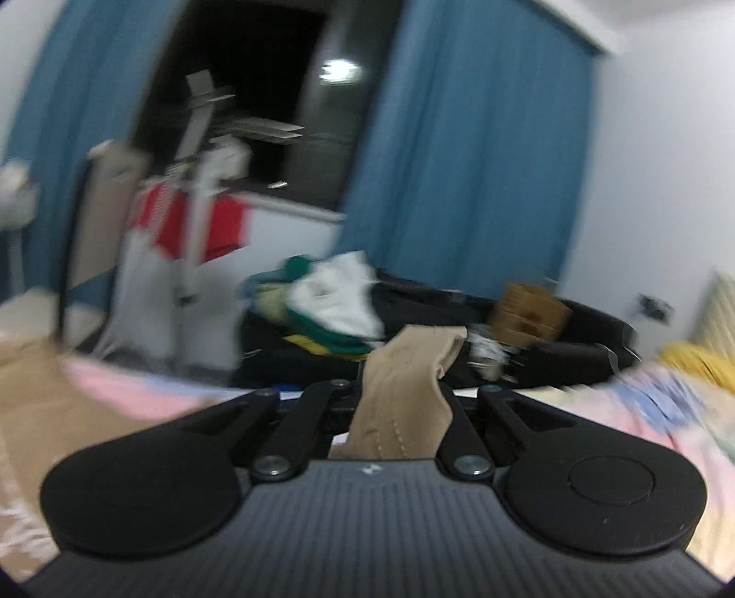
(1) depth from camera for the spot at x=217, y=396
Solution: 1.1 feet from the camera.
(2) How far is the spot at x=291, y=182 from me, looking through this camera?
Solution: Close to 5.1 feet.
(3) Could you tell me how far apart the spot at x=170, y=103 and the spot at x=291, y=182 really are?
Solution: I'd say 2.9 feet.
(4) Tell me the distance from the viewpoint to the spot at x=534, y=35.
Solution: Depth: 4.4 feet.
